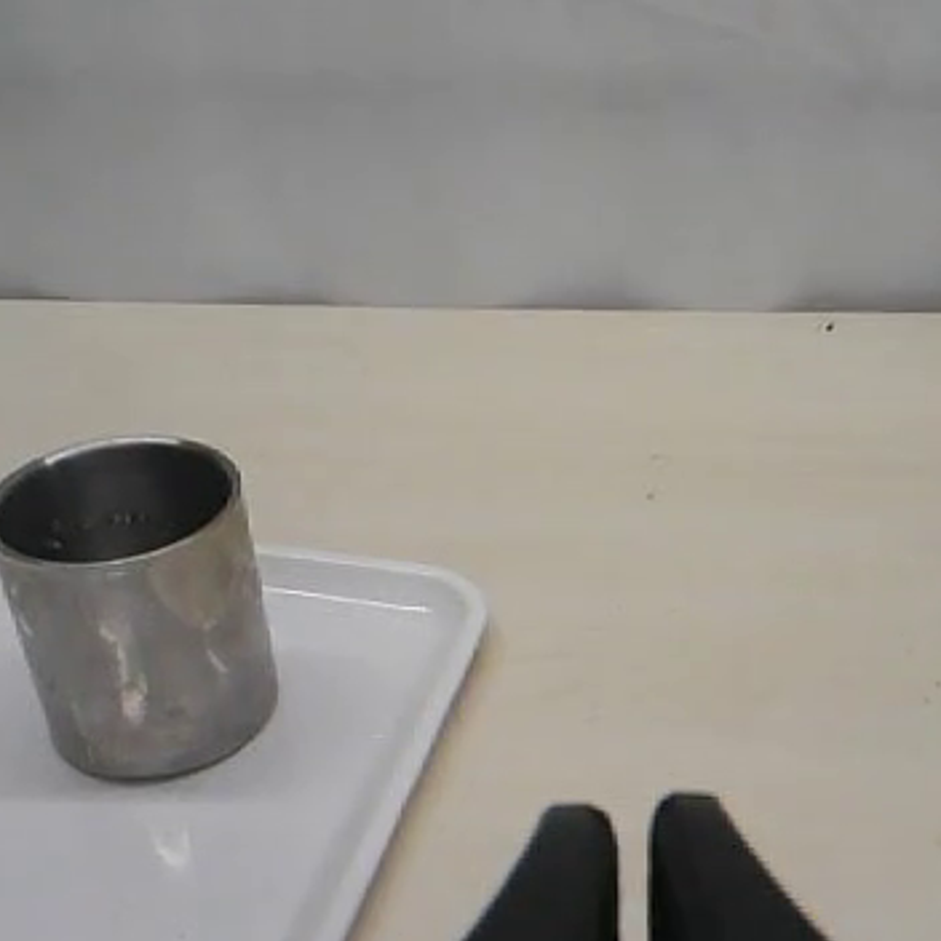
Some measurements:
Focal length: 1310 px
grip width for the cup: 0.067 metres
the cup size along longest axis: 0.107 metres
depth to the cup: 0.363 metres
